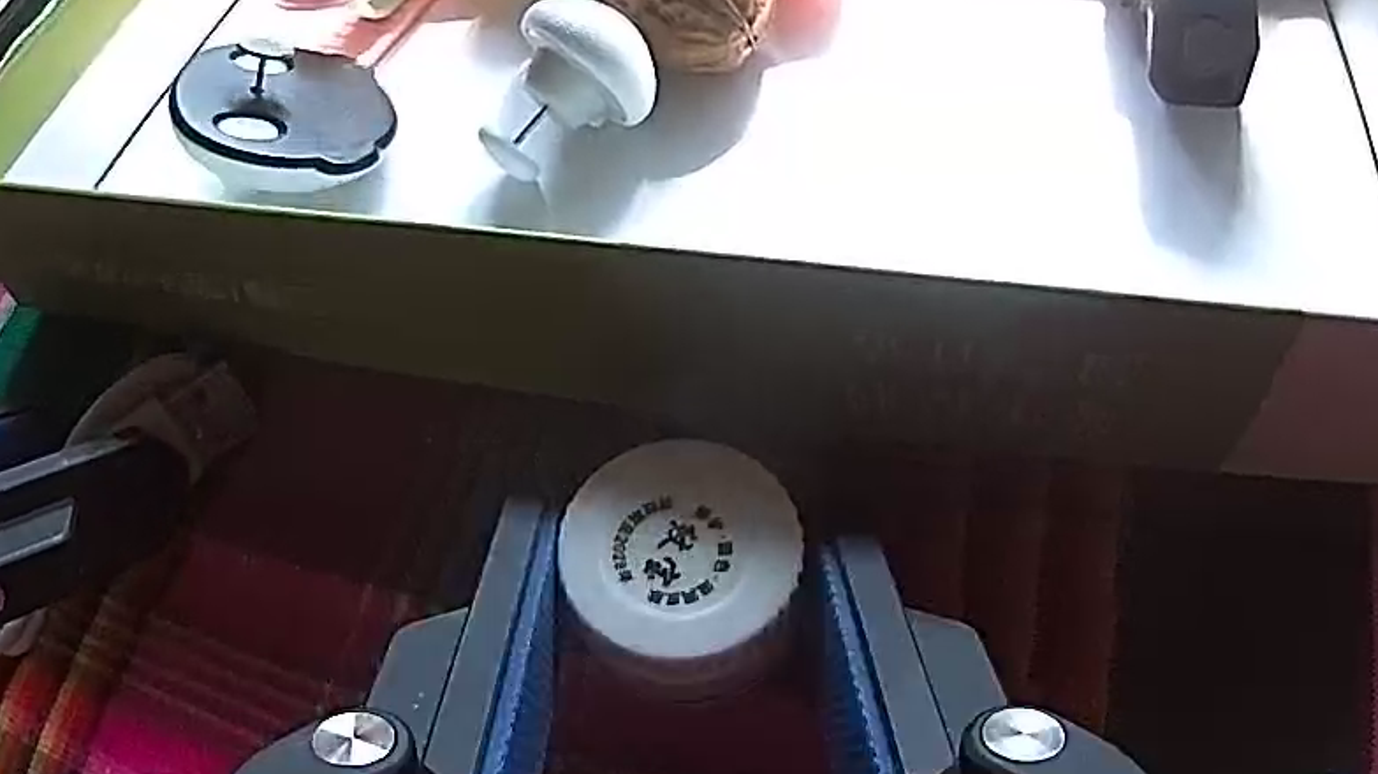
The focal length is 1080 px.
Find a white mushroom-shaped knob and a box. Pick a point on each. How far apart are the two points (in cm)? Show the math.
White mushroom-shaped knob: at (586, 76), depth: about 17.1 cm
Box: at (947, 227), depth: about 16.4 cm
Offset in the image plane: about 6.1 cm
Depth offset = 17.1 - 16.4 = 0.7 cm
Distance = sqrt(offset in the image plane^2 + depth offset^2) = sqrt(6.1^2 + 0.7^2) = 6.1 cm
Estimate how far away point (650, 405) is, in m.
0.143
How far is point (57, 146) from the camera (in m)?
0.184
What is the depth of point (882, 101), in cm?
18.4
